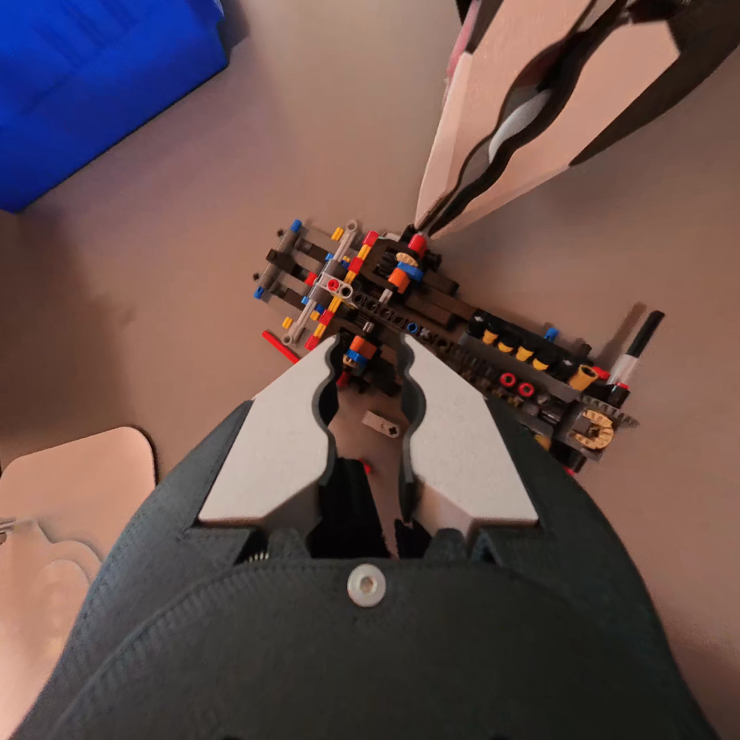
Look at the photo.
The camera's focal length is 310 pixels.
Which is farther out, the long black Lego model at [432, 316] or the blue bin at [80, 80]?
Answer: The blue bin
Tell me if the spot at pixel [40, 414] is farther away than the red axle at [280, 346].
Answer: Yes
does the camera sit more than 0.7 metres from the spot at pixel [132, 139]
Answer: No
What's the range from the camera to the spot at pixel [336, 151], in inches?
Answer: Around 8.4 inches
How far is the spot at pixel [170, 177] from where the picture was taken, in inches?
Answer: Around 10.1 inches
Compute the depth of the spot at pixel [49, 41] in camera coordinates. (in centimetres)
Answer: Around 20.5 centimetres
